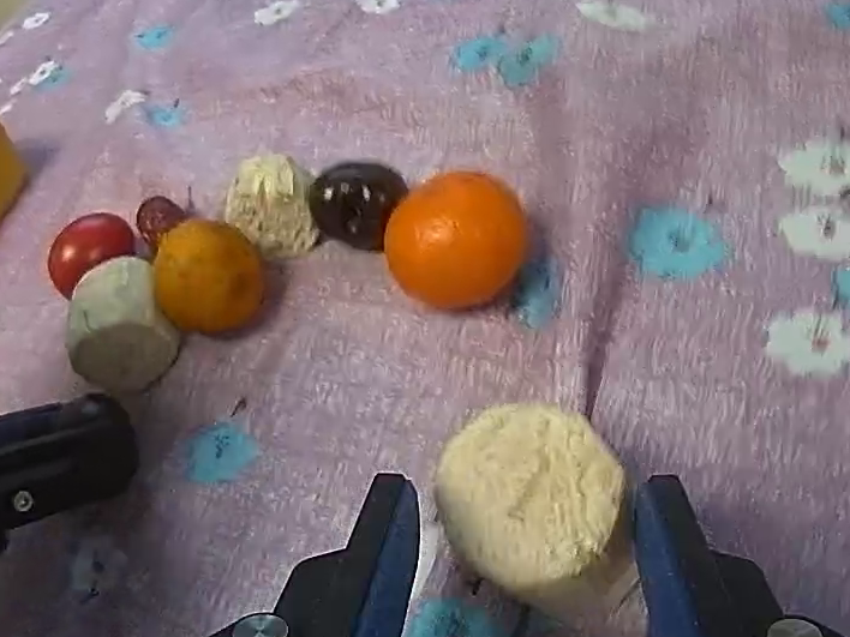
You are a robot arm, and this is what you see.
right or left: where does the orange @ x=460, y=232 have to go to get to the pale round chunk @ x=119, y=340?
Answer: left
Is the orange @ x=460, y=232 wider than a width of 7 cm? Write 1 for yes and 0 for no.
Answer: 0
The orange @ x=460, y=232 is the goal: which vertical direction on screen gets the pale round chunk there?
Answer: up
